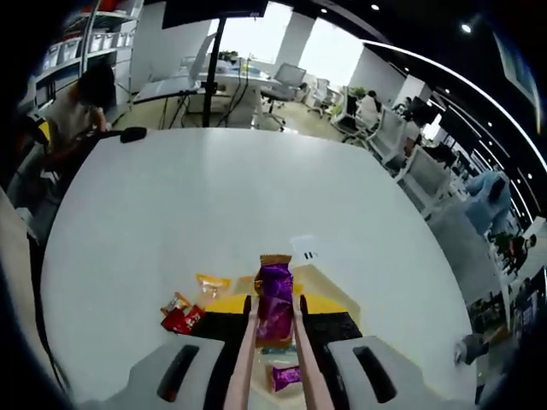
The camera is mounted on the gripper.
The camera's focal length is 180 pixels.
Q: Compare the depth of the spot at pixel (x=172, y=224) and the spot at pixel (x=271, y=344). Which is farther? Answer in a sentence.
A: Comparing how far the spot at pixel (x=172, y=224) and the spot at pixel (x=271, y=344) are from the camera, the farther is the spot at pixel (x=172, y=224).
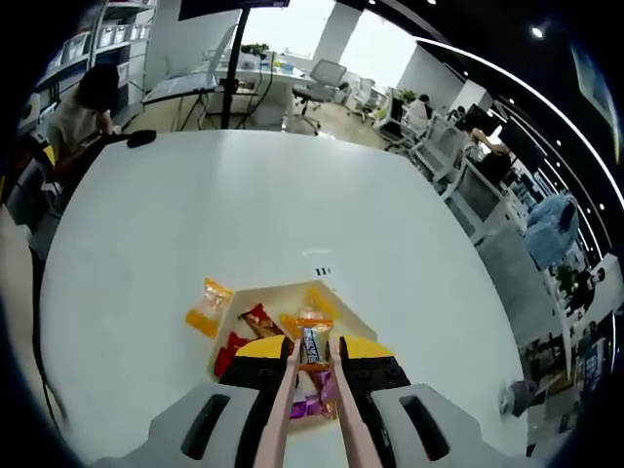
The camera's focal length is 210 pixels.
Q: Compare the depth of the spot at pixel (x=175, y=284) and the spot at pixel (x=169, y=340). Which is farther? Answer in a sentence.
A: Comparing how far the spot at pixel (x=175, y=284) and the spot at pixel (x=169, y=340) are from the camera, the farther is the spot at pixel (x=175, y=284).
